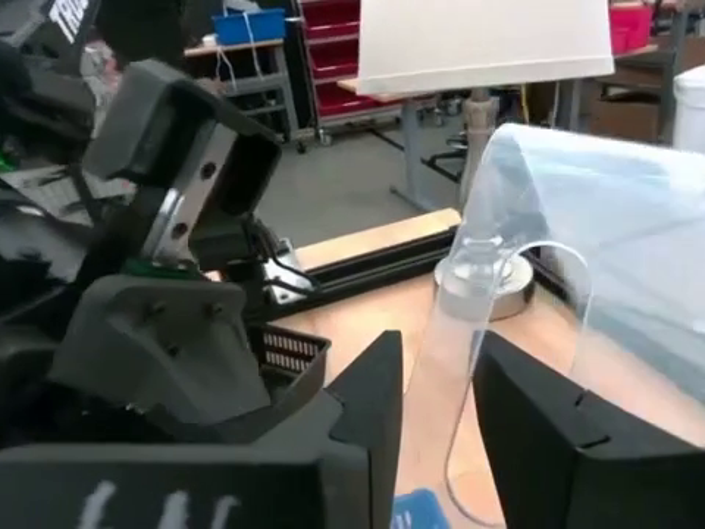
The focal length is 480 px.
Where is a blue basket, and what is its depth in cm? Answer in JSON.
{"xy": [268, 27], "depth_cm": 349.3}
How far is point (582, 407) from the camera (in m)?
0.07
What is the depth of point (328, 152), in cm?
394.8
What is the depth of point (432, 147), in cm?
348.2
